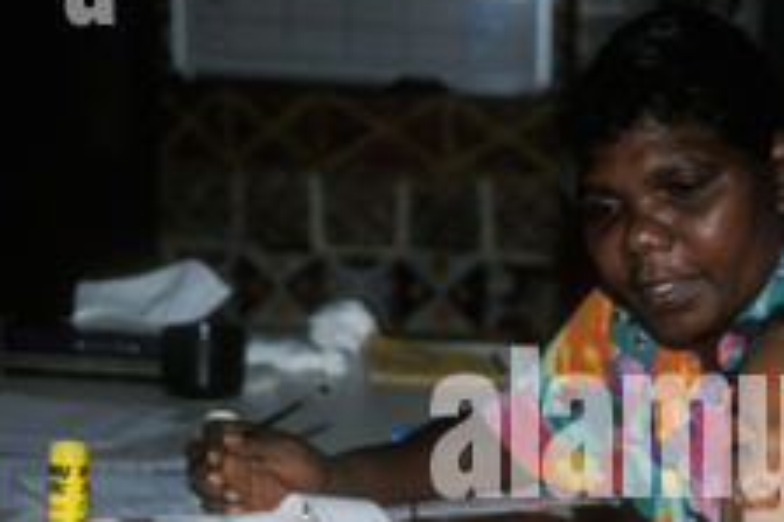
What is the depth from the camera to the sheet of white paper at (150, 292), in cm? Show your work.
Opposite edges: (70, 319), (230, 285)
Physical size across the line of sight ~ 27.1 cm
Size in the image = sqrt((230 - 70)**2 + (319 - 285)**2) = 164 px
Focal length ~ 1730 px
Distance from the camera = focal length * physical size / size in the image = 1730 * 27.1 / 164 = 285.9 cm
